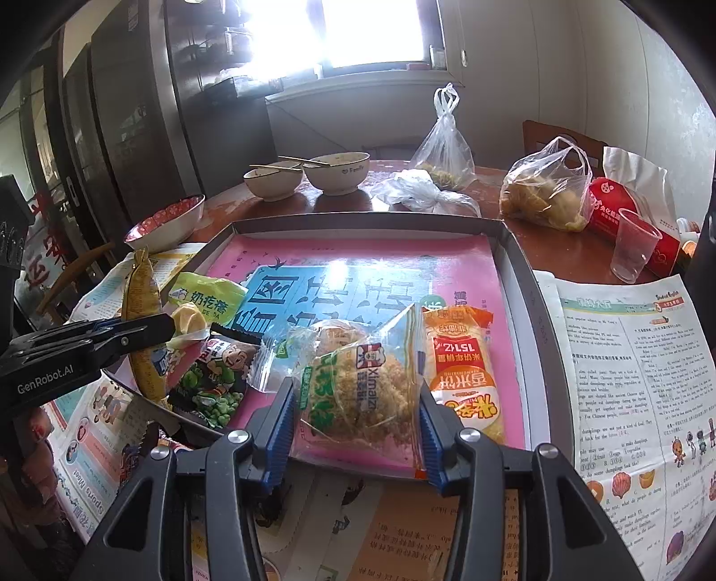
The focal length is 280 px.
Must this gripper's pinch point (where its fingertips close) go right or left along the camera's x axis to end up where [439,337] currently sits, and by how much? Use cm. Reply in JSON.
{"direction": "right", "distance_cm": 4.4}

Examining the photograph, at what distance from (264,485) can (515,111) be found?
54.89 inches

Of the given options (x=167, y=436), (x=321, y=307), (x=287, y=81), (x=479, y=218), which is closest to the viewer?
(x=167, y=436)

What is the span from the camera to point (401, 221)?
25.7 cm

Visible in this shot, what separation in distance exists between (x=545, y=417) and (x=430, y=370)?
0.234 feet

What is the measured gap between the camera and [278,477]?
0.073 metres

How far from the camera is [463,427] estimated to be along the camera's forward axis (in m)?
0.080

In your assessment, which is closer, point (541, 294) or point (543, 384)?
point (543, 384)

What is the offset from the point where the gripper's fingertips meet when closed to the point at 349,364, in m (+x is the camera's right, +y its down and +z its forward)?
(-0.003, -0.017, -0.029)

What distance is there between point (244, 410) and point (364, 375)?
0.092 meters

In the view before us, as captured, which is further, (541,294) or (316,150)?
(316,150)

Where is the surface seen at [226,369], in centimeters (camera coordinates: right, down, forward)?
(-7.5, 3.3, 14.5)

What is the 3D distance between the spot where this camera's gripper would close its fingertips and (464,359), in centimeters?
5.6

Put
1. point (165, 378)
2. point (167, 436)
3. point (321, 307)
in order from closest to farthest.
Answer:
point (167, 436) → point (165, 378) → point (321, 307)

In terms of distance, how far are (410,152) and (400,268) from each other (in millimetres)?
1098

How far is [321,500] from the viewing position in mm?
118

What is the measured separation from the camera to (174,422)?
154mm

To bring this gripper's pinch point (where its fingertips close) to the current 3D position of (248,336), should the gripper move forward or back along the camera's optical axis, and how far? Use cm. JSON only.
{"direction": "forward", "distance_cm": 3.9}

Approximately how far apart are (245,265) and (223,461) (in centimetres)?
23.9

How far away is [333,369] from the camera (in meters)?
0.102

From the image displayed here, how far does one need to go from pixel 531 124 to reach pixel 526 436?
1130mm

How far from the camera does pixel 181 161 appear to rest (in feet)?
2.192

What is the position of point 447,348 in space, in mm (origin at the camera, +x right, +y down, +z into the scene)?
(48, 19, 138)

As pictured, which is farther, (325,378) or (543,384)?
(543,384)

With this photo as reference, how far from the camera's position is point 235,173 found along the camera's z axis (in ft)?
3.080

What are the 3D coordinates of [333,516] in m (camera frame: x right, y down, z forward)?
(-0.011, 0.103, 0.111)

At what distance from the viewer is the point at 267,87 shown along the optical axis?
78.7 centimetres
